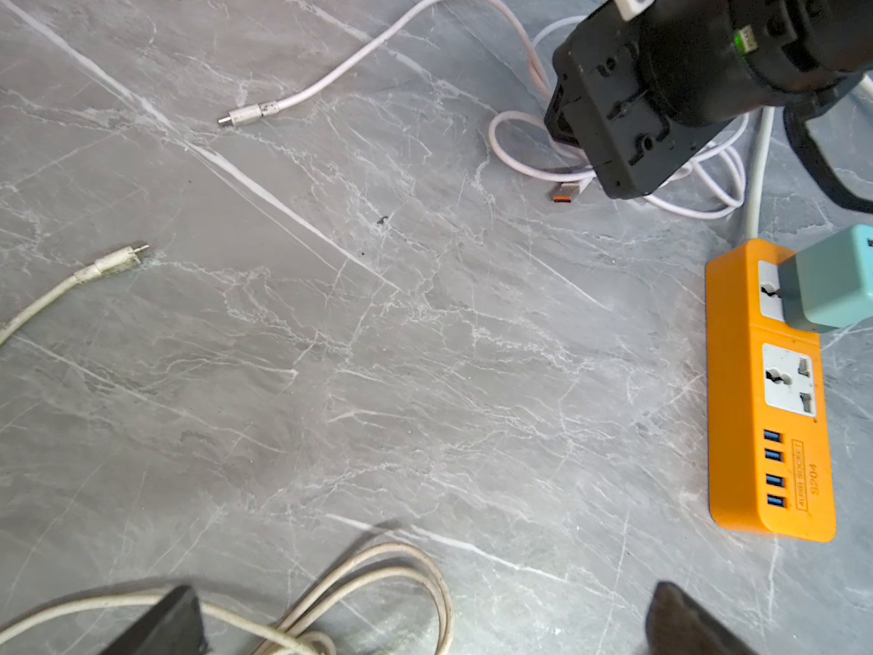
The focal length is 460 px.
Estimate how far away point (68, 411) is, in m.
0.203
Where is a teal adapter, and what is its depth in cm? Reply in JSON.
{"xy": [843, 279], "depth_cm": 23.5}
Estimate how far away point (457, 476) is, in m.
0.233
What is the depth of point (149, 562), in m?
0.195
